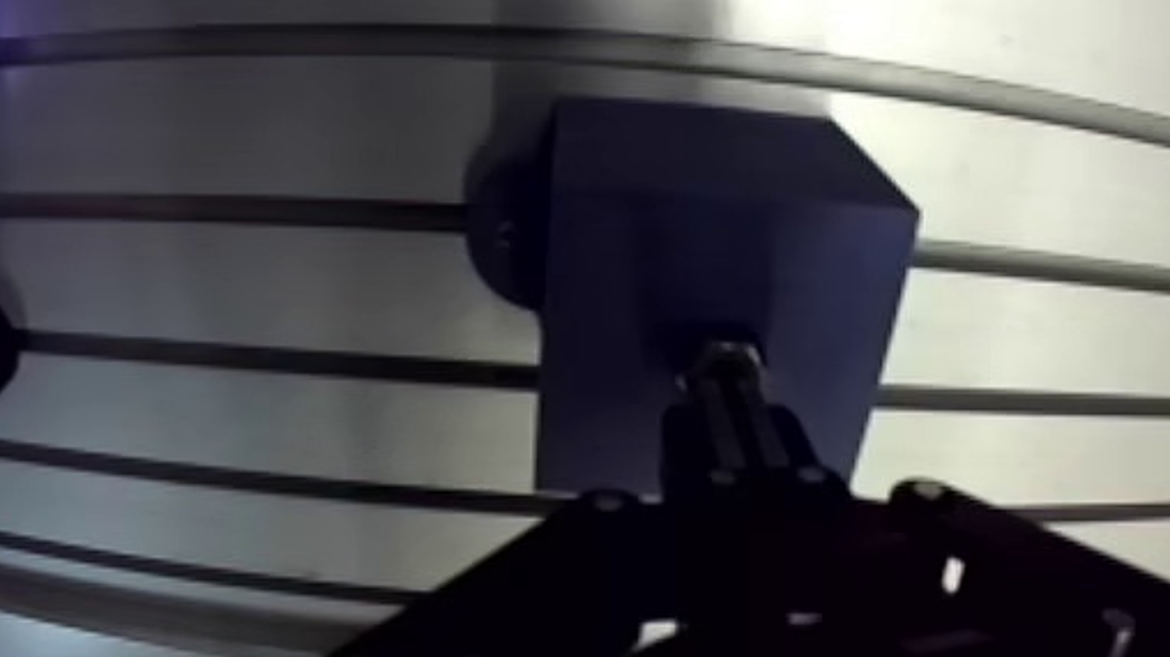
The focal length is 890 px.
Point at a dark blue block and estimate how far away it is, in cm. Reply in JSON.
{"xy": [733, 224], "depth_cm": 16.8}
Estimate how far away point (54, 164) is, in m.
0.234
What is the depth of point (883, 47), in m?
0.217
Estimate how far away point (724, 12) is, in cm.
21.5
